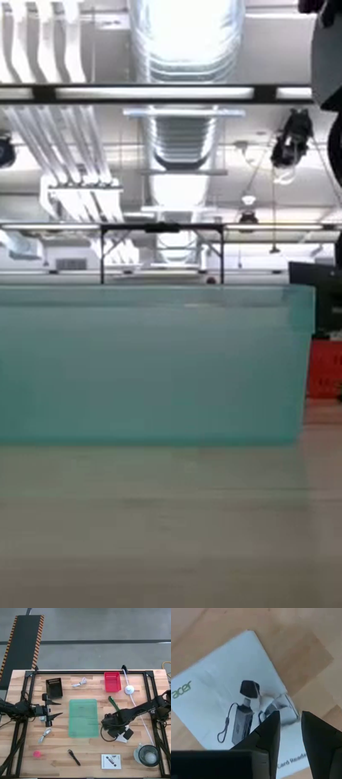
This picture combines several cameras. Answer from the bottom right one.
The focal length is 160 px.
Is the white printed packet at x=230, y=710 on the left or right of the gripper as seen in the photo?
left

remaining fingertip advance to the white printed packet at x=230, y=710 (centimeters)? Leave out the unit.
1.1

